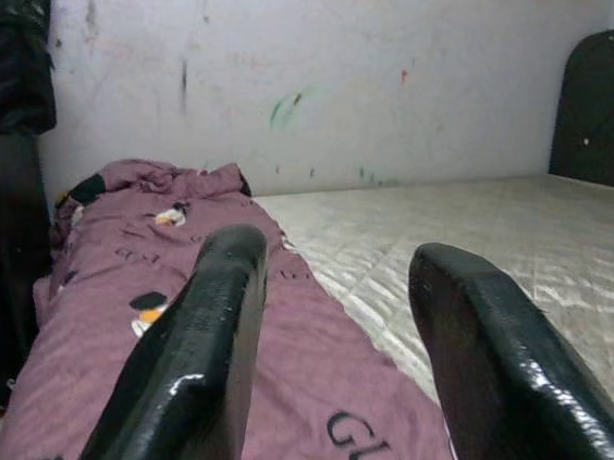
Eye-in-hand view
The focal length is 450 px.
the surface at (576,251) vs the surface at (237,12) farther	The surface at (237,12).
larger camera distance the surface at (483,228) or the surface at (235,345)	The surface at (483,228).
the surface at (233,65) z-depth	1296 mm.
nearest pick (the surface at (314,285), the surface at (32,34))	The surface at (314,285).
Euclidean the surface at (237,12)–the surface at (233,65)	147 mm.
